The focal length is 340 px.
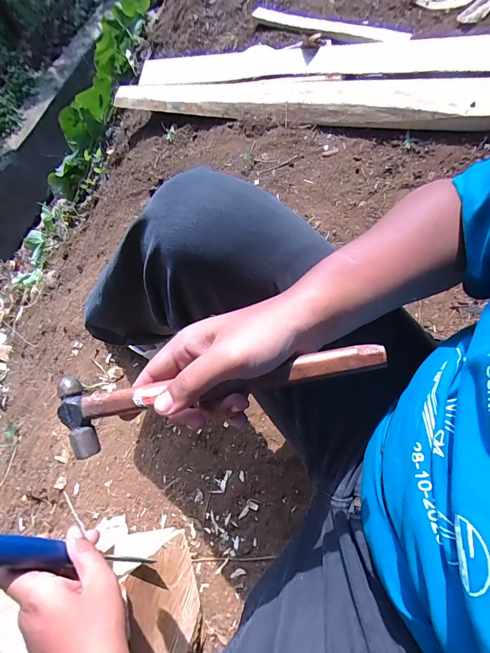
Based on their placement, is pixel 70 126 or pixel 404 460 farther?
pixel 70 126

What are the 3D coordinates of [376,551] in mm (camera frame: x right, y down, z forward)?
(121, 208, 309)

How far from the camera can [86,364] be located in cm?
82.0

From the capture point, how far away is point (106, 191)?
44.06 inches

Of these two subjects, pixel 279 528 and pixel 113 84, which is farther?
pixel 113 84

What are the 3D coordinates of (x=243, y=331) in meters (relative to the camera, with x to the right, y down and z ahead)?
(-0.001, 0.003, 0.226)

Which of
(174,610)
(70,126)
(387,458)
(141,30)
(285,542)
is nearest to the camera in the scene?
(387,458)

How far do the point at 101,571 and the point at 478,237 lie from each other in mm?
434

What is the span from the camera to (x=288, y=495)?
1.860 ft

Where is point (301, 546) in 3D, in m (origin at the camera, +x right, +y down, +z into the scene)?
(0.064, 0.249, 0.379)

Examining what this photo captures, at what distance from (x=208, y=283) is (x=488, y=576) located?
0.878 feet

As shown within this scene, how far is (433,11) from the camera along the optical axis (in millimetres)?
919

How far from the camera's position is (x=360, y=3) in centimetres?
91.9

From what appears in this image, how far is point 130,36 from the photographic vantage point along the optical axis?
182.2cm

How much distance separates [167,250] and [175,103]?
3.054ft

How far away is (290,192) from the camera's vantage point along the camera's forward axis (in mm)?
753

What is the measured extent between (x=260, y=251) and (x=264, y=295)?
0.04 m

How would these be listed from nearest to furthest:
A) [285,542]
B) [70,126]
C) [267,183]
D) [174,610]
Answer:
1. [174,610]
2. [285,542]
3. [267,183]
4. [70,126]

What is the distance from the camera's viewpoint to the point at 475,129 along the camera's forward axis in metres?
0.68

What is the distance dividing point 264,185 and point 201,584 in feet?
2.62

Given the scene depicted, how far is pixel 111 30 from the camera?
5.729 ft

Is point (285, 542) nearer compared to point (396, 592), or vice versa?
point (396, 592)

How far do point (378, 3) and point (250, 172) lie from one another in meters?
0.66
